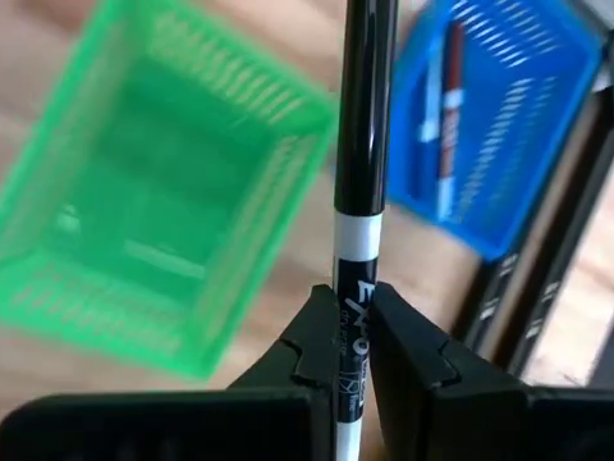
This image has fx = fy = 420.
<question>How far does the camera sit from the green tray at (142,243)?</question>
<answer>roughly 23.3 centimetres</answer>
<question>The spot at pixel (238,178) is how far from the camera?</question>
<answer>roughly 24.7 centimetres</answer>
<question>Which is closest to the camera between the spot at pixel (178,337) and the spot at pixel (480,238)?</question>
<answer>the spot at pixel (178,337)</answer>
